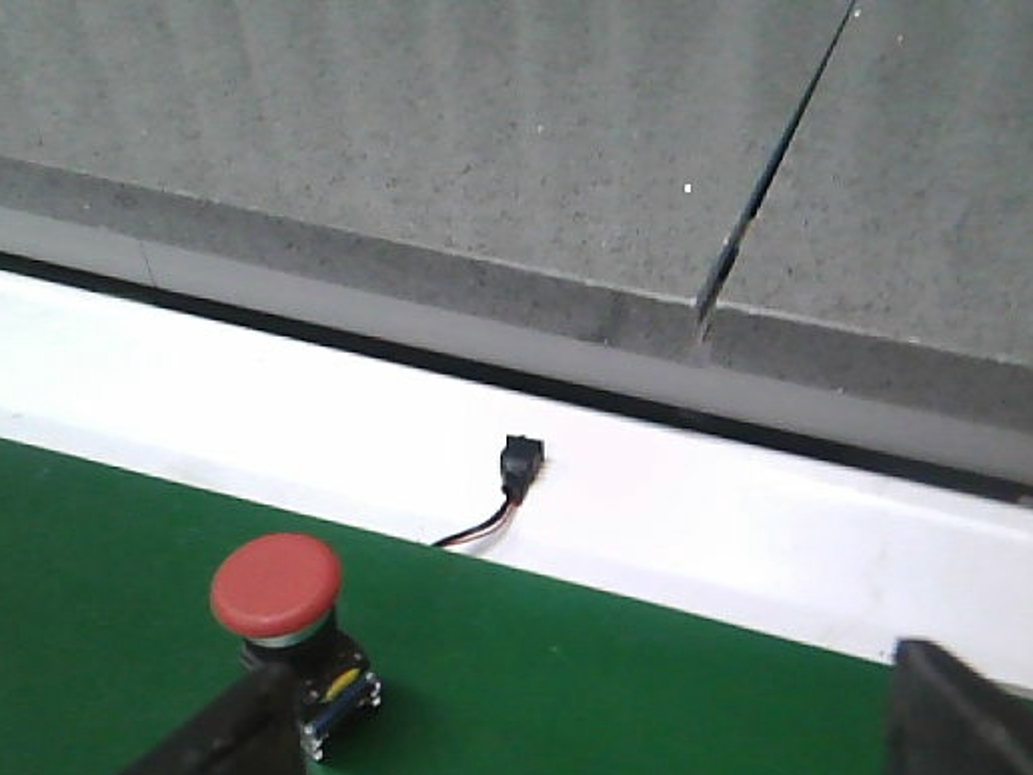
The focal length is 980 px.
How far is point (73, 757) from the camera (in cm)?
33.1
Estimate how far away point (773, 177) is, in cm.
57.5
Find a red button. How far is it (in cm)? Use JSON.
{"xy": [275, 585], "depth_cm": 27.9}
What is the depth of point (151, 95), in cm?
63.9
